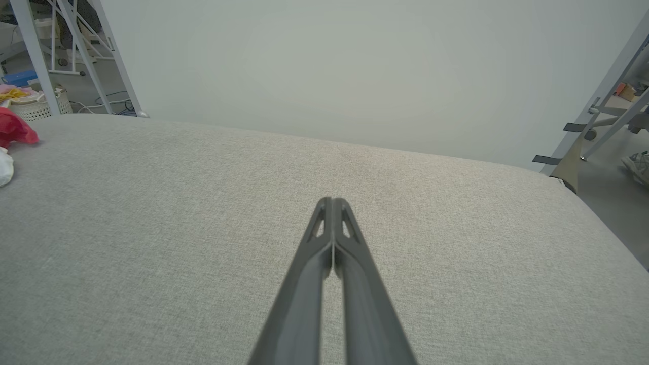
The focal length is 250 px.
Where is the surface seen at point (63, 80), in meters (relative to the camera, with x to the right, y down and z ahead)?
(-1.907, -0.736, 1.723)

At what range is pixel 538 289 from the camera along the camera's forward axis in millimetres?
239

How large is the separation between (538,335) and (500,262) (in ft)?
0.24

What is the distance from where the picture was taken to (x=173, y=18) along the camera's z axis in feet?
1.90

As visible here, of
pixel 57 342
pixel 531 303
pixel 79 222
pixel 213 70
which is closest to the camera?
pixel 57 342

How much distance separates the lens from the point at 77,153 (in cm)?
36.5

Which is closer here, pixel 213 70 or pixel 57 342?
pixel 57 342

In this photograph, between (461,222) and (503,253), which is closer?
(503,253)

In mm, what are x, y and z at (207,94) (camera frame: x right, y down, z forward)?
(-323, -243, 687)

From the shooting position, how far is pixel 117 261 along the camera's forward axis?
0.759ft

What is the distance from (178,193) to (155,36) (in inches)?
21.85

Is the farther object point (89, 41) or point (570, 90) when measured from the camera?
point (89, 41)

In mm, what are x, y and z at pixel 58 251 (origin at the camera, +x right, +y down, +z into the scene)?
(-264, 70, 235)

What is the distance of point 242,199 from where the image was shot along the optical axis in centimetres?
30.2

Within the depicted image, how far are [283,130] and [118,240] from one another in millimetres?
514

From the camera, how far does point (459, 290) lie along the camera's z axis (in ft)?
0.76

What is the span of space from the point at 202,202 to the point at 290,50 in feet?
1.43

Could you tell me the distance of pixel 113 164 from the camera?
34.5 cm

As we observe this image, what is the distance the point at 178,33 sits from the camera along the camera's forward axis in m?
0.60

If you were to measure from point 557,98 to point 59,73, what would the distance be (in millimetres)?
2948

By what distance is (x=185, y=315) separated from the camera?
0.655ft

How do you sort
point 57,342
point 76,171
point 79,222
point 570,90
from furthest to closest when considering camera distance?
point 570,90, point 76,171, point 79,222, point 57,342

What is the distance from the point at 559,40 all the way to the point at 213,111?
825mm
